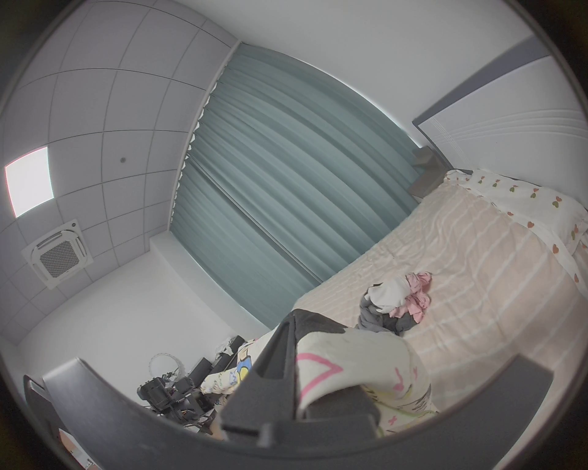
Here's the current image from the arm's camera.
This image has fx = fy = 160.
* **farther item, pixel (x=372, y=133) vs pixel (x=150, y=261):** Pixel (x=150, y=261)
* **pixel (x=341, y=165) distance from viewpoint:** 1.34 m
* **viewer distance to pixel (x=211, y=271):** 2.63 m
